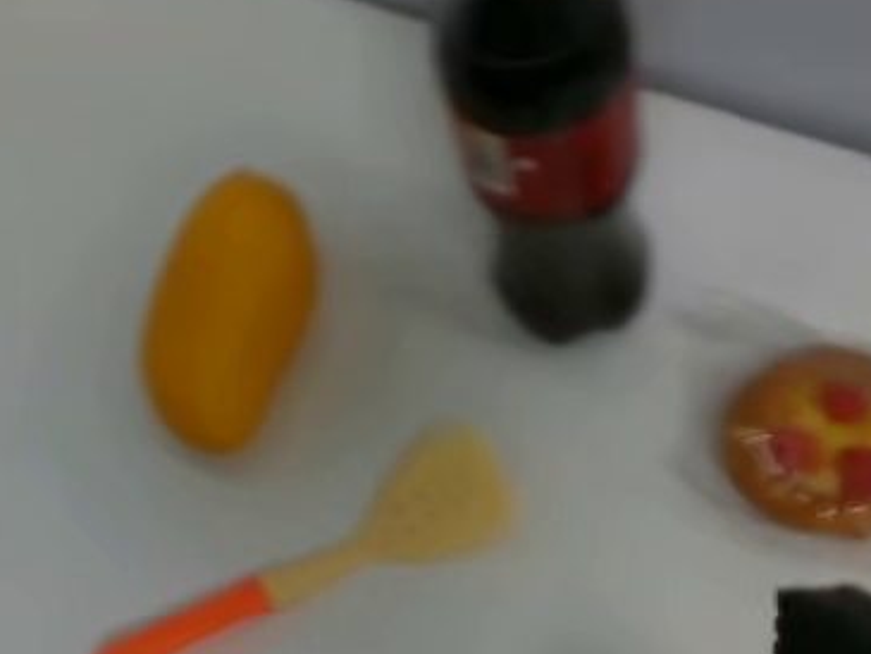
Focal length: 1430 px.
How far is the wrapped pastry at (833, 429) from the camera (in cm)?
53.5
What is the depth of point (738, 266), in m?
0.56
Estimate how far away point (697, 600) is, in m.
0.51
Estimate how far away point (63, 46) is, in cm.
68.5
